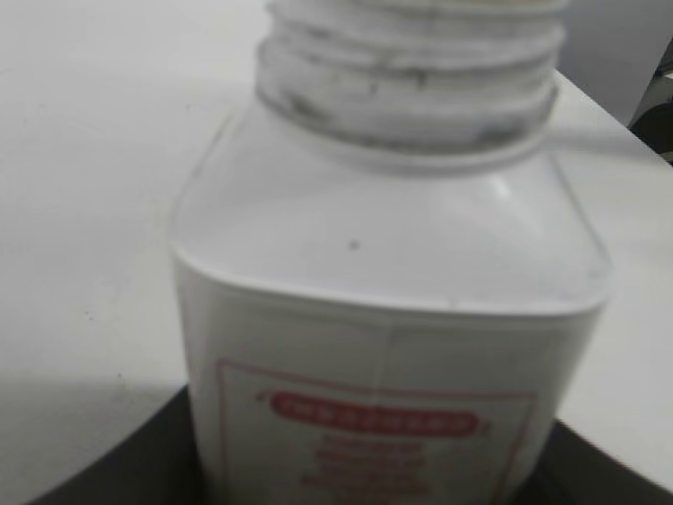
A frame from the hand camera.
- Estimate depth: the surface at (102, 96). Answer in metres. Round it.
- 0.30 m
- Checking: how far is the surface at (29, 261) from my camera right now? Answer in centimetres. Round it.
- 18 cm
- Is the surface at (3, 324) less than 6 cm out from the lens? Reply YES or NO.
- NO
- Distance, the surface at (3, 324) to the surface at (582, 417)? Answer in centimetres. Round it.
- 18 cm
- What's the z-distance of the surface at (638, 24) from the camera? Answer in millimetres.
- 655 mm
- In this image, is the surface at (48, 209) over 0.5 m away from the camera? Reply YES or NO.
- NO
